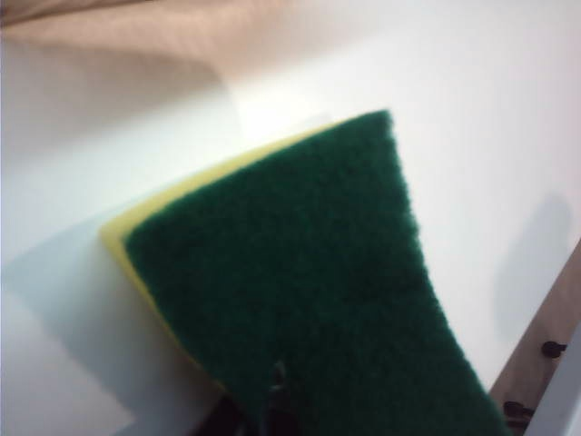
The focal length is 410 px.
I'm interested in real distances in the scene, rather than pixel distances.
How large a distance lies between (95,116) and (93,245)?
28 millimetres

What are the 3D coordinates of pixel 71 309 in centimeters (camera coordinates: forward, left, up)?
(8.6, 4.7, -1.9)

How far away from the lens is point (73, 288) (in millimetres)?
86

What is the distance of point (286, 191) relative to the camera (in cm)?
8.0

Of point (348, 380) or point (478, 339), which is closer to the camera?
point (348, 380)

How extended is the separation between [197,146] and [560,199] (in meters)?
0.199

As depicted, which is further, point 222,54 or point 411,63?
point 411,63

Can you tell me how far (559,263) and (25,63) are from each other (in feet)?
0.773

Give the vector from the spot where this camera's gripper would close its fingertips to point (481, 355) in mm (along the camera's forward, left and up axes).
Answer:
(73, -83, -17)

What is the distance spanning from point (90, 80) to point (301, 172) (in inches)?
2.03

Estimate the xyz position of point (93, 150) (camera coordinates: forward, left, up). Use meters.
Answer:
(0.090, 0.045, 0.015)

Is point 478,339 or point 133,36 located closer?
point 133,36

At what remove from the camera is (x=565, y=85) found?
231mm

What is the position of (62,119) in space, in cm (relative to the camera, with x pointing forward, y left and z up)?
(8.7, 5.0, 2.1)

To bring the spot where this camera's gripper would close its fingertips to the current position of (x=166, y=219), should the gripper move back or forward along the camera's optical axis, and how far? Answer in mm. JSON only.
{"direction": "back", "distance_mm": 20}

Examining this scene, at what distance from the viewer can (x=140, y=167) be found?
9.6cm

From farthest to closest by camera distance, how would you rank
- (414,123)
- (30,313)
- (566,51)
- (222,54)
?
(566,51) > (414,123) > (222,54) > (30,313)

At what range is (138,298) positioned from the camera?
93 millimetres

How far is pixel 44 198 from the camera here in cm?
8.4

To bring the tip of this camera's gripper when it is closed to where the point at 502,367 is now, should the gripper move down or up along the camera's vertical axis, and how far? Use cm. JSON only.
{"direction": "down", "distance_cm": 2.5}

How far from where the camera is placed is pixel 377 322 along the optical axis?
89 millimetres

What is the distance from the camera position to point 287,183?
0.080 meters

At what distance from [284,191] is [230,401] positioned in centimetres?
4.4

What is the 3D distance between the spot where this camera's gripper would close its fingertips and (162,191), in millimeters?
50

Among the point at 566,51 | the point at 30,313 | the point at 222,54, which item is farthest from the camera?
the point at 566,51

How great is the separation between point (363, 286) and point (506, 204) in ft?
0.421

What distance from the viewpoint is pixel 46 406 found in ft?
0.269
